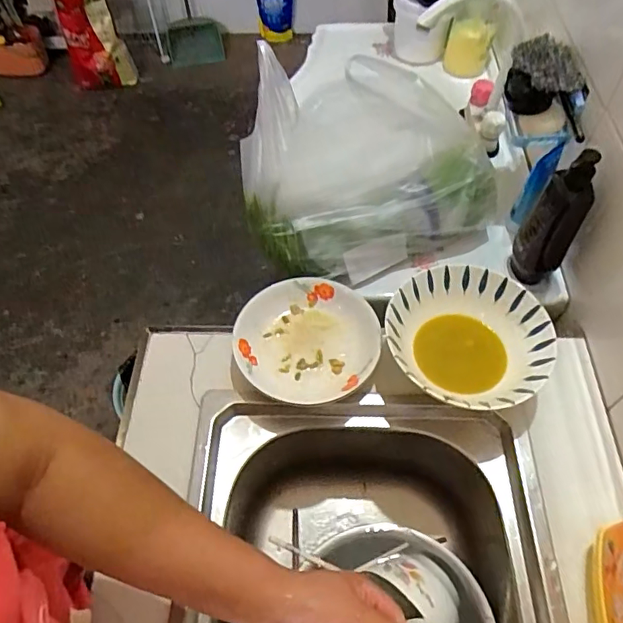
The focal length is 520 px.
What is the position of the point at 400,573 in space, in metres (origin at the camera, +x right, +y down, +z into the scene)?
(0.104, 0.307, 0.599)

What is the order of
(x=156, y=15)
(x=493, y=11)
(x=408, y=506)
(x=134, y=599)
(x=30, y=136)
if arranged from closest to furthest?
(x=134, y=599) < (x=408, y=506) < (x=493, y=11) < (x=30, y=136) < (x=156, y=15)

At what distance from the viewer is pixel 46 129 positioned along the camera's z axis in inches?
84.35

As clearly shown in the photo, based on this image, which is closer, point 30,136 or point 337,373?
point 337,373

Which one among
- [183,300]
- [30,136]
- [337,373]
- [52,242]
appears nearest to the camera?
[337,373]

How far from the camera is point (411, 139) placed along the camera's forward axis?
0.752 metres

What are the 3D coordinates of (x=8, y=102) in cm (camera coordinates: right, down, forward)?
(-127.7, -88.0, 219.7)

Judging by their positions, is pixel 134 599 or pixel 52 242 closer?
pixel 134 599

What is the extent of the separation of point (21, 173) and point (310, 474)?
1.950 meters

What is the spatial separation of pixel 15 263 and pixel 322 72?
54.53 inches

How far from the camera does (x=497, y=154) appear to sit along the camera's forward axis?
956mm

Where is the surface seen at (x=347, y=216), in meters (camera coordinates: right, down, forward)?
(0.052, -0.135, 0.736)

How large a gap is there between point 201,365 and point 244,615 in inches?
15.08

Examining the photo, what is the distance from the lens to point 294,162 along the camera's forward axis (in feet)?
2.252

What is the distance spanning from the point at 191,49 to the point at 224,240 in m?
1.118

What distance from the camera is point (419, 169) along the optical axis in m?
0.764

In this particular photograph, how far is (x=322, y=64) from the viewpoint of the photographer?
3.643ft

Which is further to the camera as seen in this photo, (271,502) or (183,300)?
(183,300)

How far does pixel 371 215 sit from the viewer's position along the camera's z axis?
2.433 ft

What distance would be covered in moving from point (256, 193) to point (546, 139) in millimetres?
421

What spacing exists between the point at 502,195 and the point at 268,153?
48.9 centimetres

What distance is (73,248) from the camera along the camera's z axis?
1.888 meters

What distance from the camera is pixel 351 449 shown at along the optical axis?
747mm
